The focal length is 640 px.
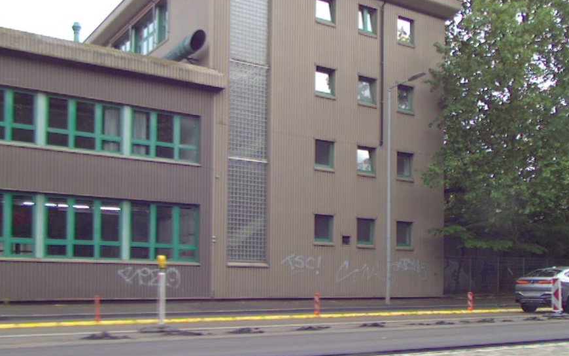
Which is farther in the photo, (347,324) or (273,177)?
(273,177)

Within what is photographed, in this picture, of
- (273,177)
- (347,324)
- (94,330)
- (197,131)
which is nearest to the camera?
(94,330)

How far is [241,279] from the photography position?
30.0 meters

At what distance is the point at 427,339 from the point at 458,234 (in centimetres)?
2461

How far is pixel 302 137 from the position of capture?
108ft

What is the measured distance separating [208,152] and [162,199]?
314 cm

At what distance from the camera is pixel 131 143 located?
28.0 m

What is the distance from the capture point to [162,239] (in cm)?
2815

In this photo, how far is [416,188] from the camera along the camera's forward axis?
121 feet

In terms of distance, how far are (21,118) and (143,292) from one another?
10735 mm

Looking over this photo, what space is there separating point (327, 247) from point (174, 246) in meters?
8.52

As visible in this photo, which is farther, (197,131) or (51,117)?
(51,117)

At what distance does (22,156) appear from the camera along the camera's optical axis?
82.2ft

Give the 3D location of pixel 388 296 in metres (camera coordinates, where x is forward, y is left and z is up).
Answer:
(33.48, -5.37, -5.93)

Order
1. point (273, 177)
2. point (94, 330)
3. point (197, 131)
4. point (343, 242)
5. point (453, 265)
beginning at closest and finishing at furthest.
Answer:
point (94, 330) → point (197, 131) → point (273, 177) → point (343, 242) → point (453, 265)

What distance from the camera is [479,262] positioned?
155 feet

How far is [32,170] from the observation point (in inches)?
992

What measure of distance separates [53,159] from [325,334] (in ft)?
55.1

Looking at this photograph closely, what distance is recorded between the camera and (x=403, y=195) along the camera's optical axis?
36556 millimetres

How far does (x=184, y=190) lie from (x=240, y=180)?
3.09 m

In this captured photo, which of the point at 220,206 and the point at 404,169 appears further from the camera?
the point at 404,169

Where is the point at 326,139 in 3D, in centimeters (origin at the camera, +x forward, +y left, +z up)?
(3457, -214, 187)

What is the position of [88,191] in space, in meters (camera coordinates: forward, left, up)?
(26.46, 8.16, -0.53)
